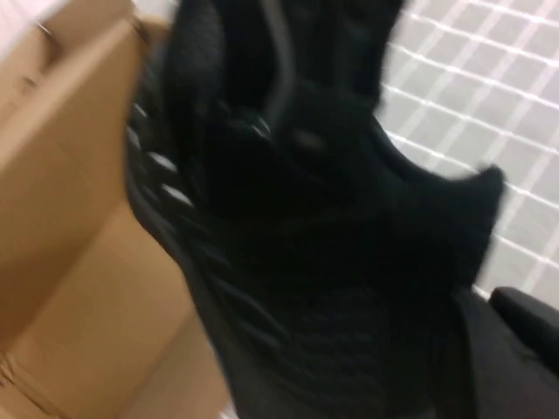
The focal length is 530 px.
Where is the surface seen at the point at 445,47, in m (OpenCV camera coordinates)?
(0.170, -0.174, 0.535)

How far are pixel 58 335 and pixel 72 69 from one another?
0.235 m

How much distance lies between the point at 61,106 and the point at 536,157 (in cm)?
39.4

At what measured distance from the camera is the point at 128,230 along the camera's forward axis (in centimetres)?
51.4

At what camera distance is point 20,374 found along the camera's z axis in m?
0.456

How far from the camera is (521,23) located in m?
0.527

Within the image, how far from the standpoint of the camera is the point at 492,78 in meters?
0.502

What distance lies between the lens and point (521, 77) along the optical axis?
19.48 inches

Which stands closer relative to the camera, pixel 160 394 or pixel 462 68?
pixel 160 394

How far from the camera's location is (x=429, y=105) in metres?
0.504

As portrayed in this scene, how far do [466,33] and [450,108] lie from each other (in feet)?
0.319

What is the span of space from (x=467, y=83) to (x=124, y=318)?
0.383m

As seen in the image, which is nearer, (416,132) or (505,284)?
(505,284)

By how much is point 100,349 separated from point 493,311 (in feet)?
1.364

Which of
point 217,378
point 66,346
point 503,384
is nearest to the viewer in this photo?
point 503,384

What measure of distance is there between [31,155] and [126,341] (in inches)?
6.72

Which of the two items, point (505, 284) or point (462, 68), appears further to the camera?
point (462, 68)

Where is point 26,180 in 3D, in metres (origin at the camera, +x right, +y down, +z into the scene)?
(-0.200, -0.033, 0.429)

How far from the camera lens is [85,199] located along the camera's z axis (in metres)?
0.487

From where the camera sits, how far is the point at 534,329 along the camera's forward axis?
93 millimetres

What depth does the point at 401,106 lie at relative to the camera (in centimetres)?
51.2

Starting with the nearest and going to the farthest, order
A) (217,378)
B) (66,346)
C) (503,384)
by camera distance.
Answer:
(503,384) < (217,378) < (66,346)

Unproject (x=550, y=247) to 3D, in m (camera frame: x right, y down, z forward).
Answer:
(0.210, 0.020, 0.409)
